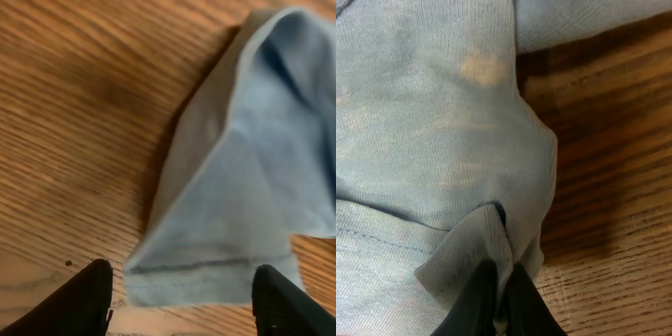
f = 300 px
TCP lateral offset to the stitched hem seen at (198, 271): Right 0.6 cm.
